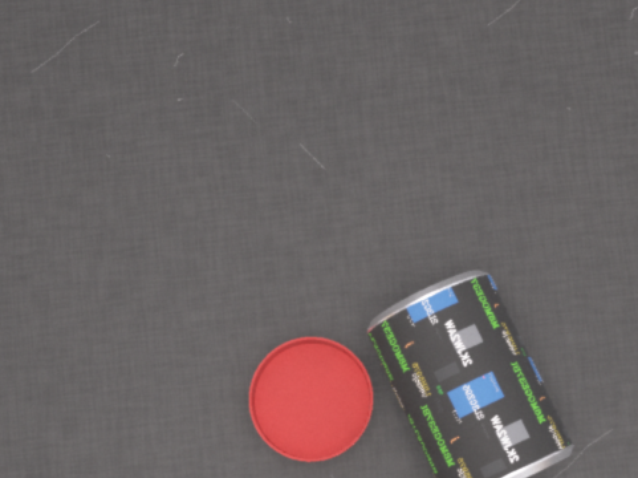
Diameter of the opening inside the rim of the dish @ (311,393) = 6.6 cm
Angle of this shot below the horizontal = 79 deg
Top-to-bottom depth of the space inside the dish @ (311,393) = 1.3 cm
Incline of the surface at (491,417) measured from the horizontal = 1 deg
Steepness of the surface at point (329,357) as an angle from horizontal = 0 deg
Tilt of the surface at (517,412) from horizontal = 23 deg
